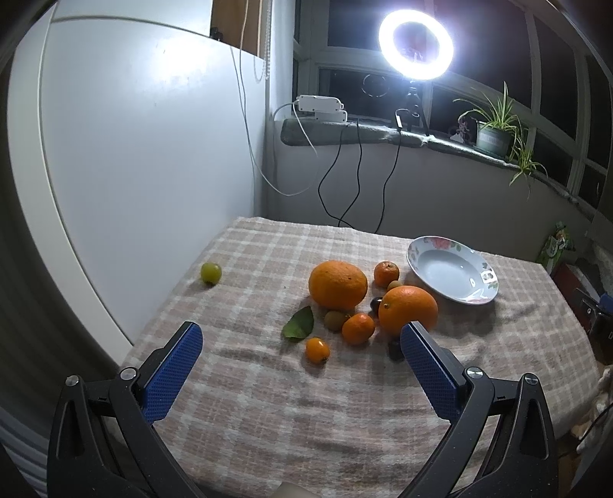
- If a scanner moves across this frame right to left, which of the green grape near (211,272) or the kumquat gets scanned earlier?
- The kumquat.
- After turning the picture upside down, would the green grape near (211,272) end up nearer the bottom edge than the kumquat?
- Yes.
